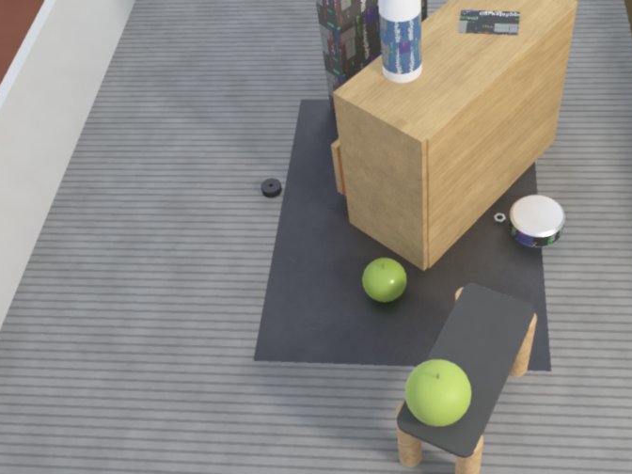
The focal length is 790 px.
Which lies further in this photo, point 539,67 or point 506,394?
point 539,67

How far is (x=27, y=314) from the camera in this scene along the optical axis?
49.67 inches

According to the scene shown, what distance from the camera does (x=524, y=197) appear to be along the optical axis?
1.25 m

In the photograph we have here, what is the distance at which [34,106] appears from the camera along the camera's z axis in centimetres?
134.2

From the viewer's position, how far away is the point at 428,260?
1.21m

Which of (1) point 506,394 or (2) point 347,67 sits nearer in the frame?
(1) point 506,394

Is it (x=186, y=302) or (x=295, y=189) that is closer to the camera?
(x=186, y=302)

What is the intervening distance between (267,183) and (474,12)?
1.461ft

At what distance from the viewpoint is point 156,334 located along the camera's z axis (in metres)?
1.21

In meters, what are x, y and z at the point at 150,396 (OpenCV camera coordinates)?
(-0.237, 0.228, 1.145)

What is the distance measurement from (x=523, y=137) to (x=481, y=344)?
41.2 cm

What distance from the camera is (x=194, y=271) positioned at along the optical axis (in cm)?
127.6

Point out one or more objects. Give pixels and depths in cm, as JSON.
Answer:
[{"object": "can", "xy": [536, 221], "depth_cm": 121.4}, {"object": "card", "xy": [489, 22], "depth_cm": 113.7}, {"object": "gear", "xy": [271, 188], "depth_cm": 134.8}]

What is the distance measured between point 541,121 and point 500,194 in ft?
0.44

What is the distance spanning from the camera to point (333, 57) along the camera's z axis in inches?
53.63

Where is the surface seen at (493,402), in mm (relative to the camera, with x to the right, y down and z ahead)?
(211, 198, 932)

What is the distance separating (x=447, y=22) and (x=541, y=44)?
140 mm

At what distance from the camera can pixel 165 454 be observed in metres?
1.09
